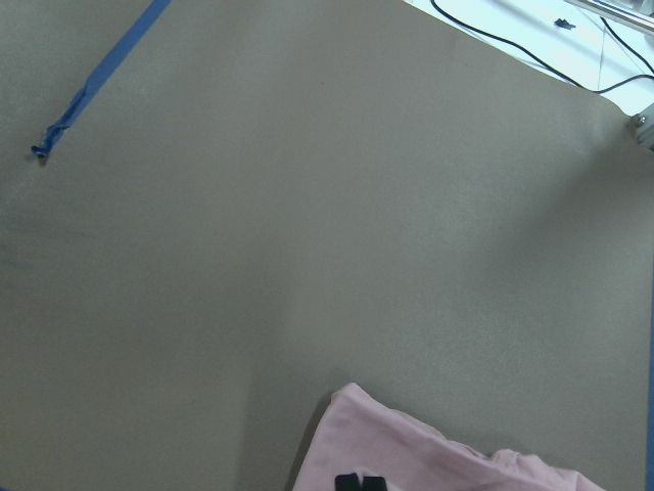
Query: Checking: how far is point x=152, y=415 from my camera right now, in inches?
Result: Its depth is about 8.9 inches.
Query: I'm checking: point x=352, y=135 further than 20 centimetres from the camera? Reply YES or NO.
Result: YES
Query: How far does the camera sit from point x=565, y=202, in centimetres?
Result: 34.6 centimetres, roughly.
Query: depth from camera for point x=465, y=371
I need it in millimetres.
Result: Somewhere near 275 millimetres.
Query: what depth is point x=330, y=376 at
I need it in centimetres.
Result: Around 25.4 centimetres.
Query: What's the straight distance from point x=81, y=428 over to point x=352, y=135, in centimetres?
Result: Somewhere around 22.8 centimetres.
